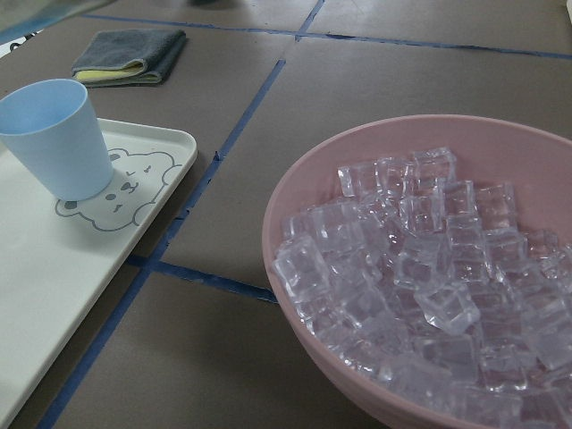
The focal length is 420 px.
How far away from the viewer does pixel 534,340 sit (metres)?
I'd say 0.212 m.

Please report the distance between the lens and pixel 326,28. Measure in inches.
22.5 in, roughly.

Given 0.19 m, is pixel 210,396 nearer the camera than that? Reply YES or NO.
NO

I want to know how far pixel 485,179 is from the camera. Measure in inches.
About 10.9 in.

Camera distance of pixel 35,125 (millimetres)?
About 355 mm from the camera.

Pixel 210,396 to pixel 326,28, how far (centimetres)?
Looks like 49.8 cm.

